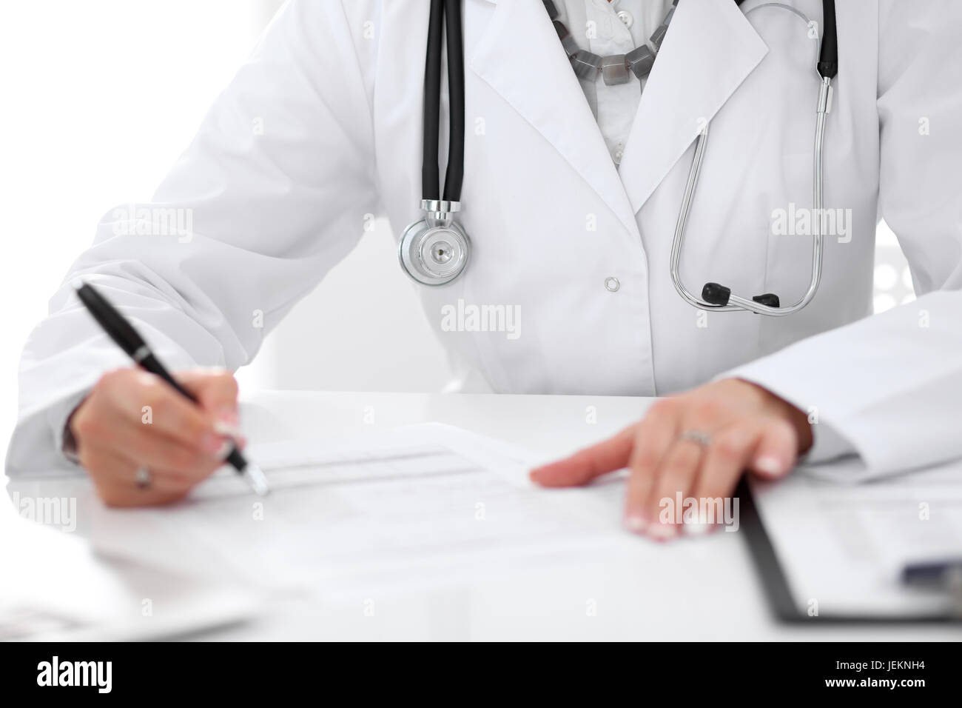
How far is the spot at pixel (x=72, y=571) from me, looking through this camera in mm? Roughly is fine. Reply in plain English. The depth is 555 millimetres.
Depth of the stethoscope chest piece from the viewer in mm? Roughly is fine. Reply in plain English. The depth is 900 millimetres.
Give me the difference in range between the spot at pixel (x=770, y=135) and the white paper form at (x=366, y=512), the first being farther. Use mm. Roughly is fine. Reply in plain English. Just about 290 millimetres.
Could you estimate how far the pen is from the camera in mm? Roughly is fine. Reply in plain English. 622 millimetres or so.
